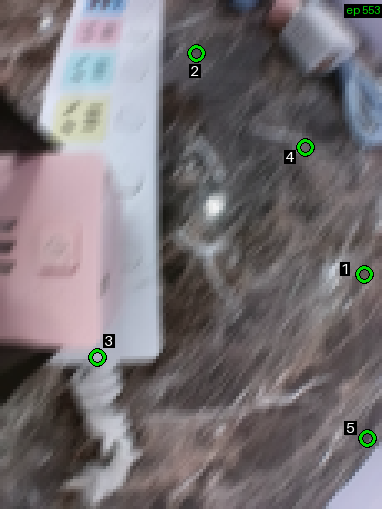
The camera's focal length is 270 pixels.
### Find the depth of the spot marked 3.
roughly 13.8 cm

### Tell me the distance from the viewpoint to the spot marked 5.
roughly 21.7 cm

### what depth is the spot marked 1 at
roughly 22.8 cm

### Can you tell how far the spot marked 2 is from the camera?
roughly 20.5 cm

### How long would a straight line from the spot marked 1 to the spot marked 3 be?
roughly 24.0 cm

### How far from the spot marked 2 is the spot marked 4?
roughly 13.2 cm

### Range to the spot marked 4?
roughly 22.3 cm

